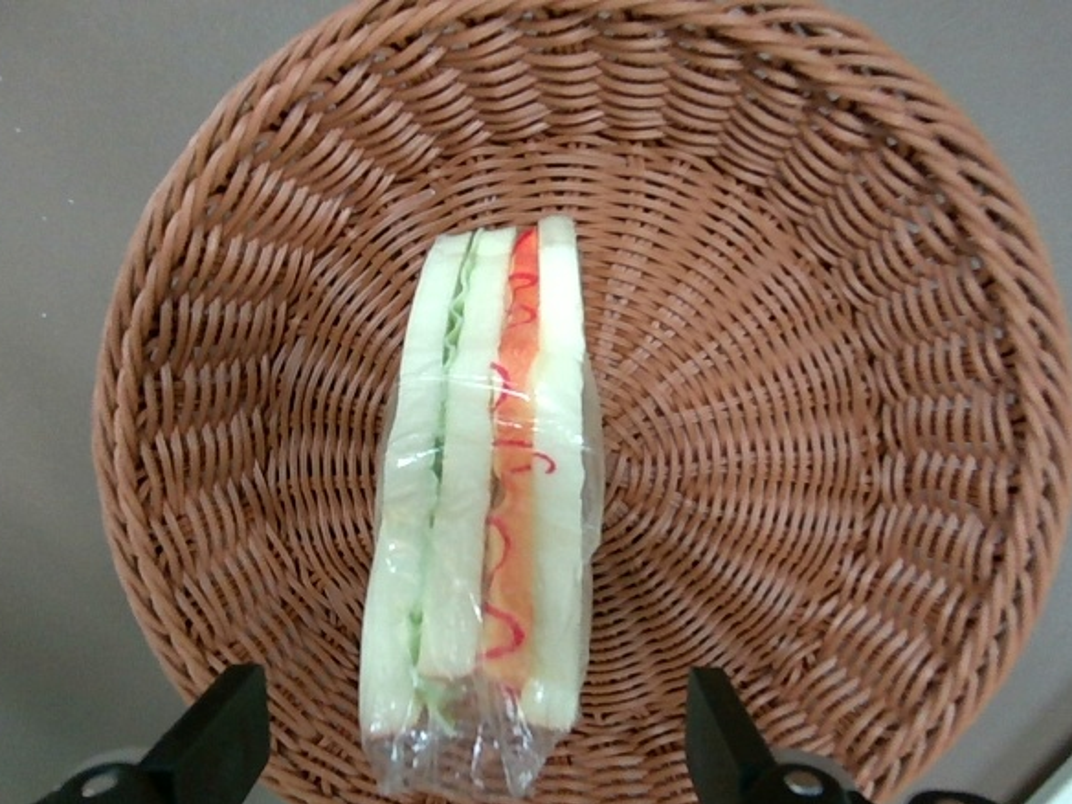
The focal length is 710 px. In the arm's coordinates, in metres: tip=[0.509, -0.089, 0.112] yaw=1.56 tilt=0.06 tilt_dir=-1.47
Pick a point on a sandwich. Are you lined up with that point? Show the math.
Sandwich: at (485, 524)
Spot straight below the gripper: (482, 678)
Gap right in the picture ≈ 0.001 m
Gap up in the picture ≈ 0.035 m
Picture right, in the arm's axes = (cos(yaw), sin(yaw)) = (cos(1.56), sin(1.56)) = (0.011, 1.000)
Picture up, in the arm's axes = (-sin(yaw), cos(yaw)) = (-1.000, 0.011)
Move = gap right × picture right + gap up × picture up = 0.001 × (0.011, 1.000) + 0.035 × (-1.000, 0.011) = (-0.035, 0.001) m
New position = tip + move = (0.509, -0.089) + (-0.035, 0.001) = (0.474, -0.088) m
Distance to move = √((-0.035)² + 0.001²) = 0.035 m
Lined up (within 0.02 m)? 0.035 ≥ 0.02, so no
